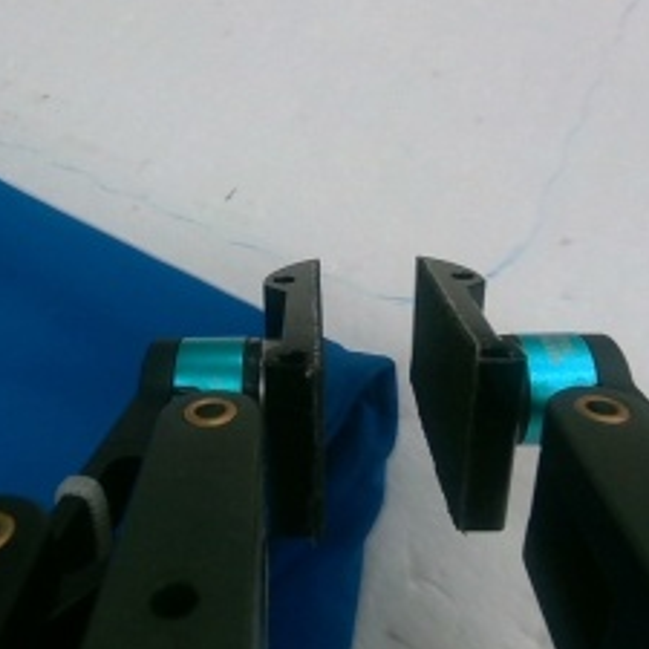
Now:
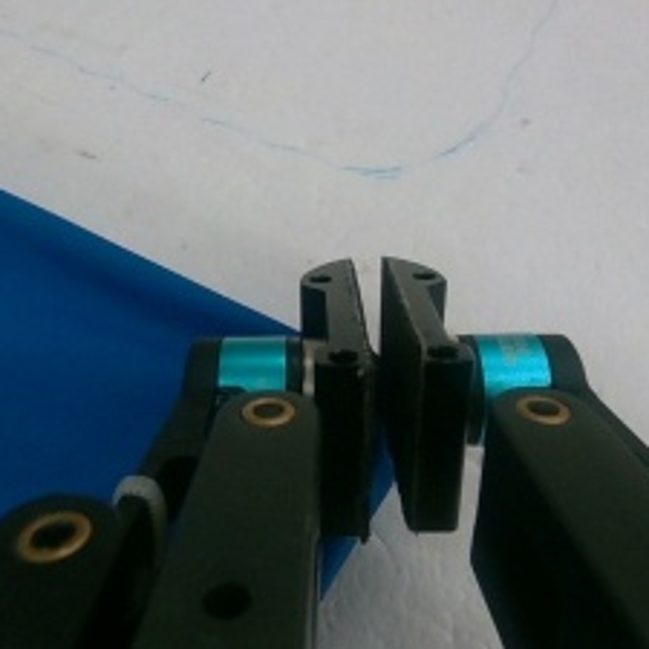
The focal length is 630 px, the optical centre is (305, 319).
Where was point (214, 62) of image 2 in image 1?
[239, 178]
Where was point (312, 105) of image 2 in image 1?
[342, 225]
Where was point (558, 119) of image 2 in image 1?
[599, 239]
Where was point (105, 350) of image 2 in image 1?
hidden
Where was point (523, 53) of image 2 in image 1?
[558, 165]
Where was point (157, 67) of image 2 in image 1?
[180, 185]
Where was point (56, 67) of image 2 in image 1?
[77, 185]
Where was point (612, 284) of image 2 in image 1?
out of view
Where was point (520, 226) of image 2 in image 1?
hidden
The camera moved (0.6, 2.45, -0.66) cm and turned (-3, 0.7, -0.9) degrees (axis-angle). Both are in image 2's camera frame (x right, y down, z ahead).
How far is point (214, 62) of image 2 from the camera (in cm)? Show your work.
Same point in image 1: (239, 178)
Lens distortion: small
With the camera's turn undone = (239, 178) rotated by (3, -0.7, 0.9) degrees = (233, 142)
Shift in y = 142 − 62 = 80 px
Pixels from centre = 142 − 319 = -177 px
Depth = (focal length × move down − pixels from centre × move ahead) ÷ shift = (630 × 2.45 − (-177) × (-0.66)) ÷ 80 = (1543.5 − 116.82) ÷ 80 = 1426.68 ÷ 80 = 17.8 cm
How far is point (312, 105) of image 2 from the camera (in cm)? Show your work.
Same point in image 1: (342, 225)
Lens distortion: small
With the camera's turn undone = (342, 225) rotated by (3, -0.7, 0.9) degrees = (336, 192)
Shift in y = 192 − 105 = 87 px
Pixels from centre = 192 − 319 = -127 px
Depth = (focal length × move down − pixels from centre × move ahead) ÷ shift = (630 × 2.45 − (-127) × (-0.66)) ÷ 87 = (1543.5 − 83.82) ÷ 87 = 1459.68 ÷ 87 = 16.8 cm
